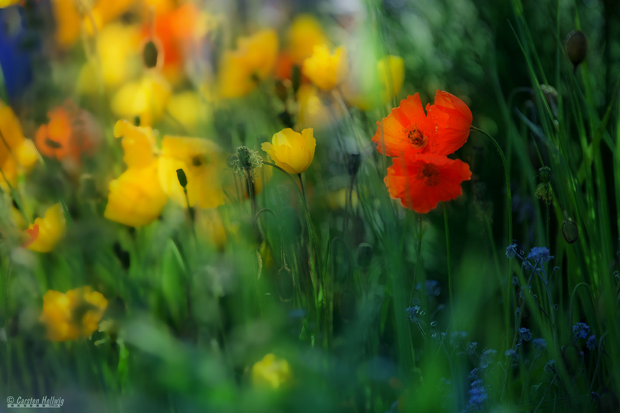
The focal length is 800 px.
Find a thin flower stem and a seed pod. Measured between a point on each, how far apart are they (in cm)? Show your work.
Thin flower stem: pixel (509, 221), depth ≈ 47.0 cm
Seed pod: pixel (576, 47), depth ≈ 49.1 cm
Difference across the image ≈ 11.7 cm
Depth difference = 49.1 - 47.0 = 2.1 cm
Distance = sqrt(difference across the image^2 + depth difference^2) = sqrt(11.7^2 + 2.1^2) = 11.9 cm
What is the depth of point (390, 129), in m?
0.495
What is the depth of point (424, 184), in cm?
49.1
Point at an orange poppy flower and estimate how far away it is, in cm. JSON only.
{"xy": [425, 126], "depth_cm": 49.6}
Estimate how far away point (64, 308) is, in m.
0.555
